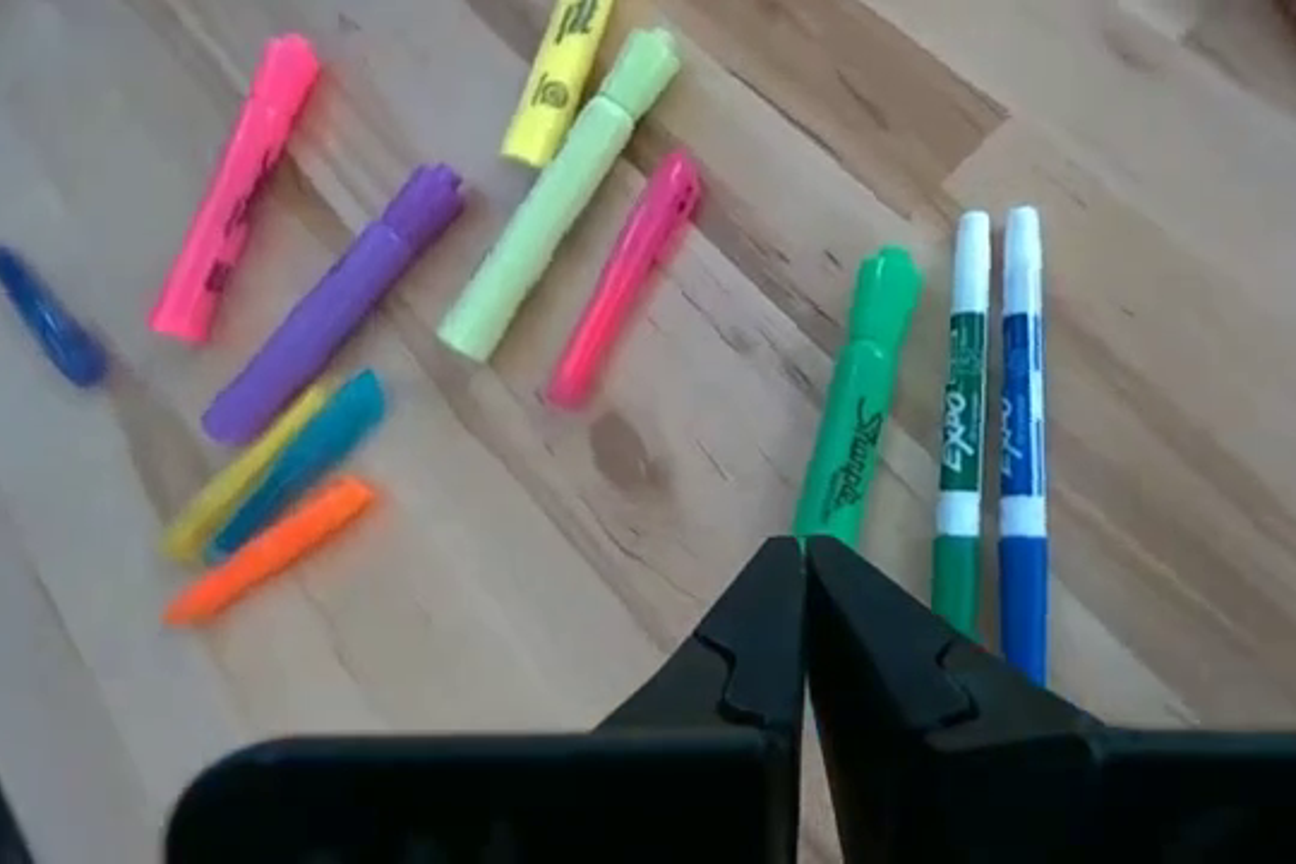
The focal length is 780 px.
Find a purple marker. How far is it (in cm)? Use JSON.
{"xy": [301, 346], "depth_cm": 25.9}
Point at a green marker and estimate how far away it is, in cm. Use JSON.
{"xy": [829, 512], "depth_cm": 20.2}
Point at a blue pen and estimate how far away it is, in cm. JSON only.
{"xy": [339, 428], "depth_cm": 25.7}
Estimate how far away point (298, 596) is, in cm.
25.8
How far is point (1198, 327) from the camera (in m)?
0.201
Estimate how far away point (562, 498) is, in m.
0.239
